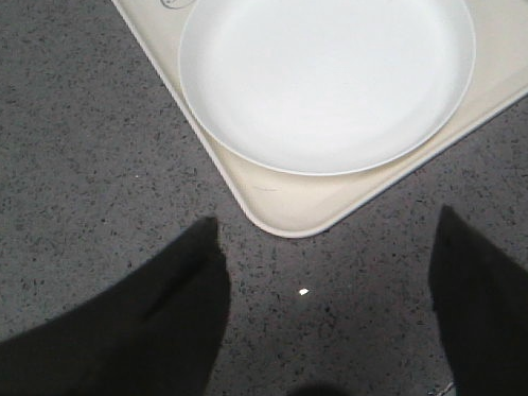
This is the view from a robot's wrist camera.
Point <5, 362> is 21 cm above the counter.
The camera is 27 cm above the counter.
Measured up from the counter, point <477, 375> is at 17 cm.
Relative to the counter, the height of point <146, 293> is 19 cm.
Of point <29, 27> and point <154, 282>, point <154, 282> is higher.
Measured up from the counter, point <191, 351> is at 18 cm.
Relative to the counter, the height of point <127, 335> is 20 cm.
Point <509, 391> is 18 cm above the counter.
